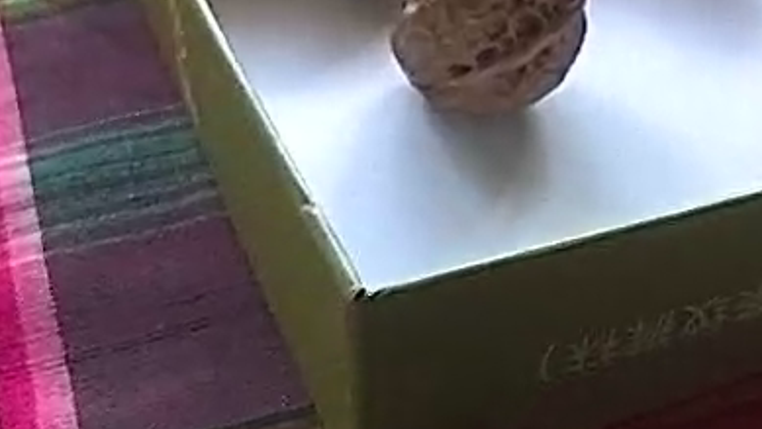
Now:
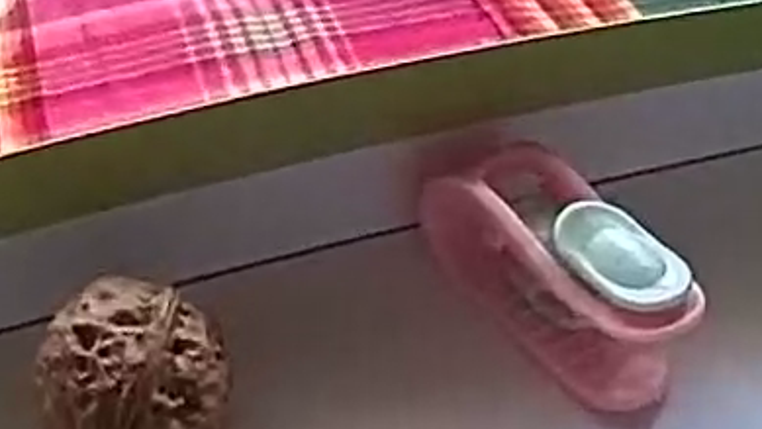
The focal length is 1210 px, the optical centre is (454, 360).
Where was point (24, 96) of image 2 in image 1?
out of view
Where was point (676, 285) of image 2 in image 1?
out of view
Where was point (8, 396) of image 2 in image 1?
out of view
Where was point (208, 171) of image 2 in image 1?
out of view
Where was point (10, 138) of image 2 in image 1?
out of view
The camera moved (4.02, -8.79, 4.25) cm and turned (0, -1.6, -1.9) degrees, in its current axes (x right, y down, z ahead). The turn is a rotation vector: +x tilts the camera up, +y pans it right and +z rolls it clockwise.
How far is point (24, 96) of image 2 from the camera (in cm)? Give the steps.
In image 1: out of view, so can't triangulate
Estimated depth: about 22.9 cm
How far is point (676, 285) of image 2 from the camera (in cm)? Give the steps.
In image 1: out of view, so can't triangulate
Estimated depth: about 17.0 cm
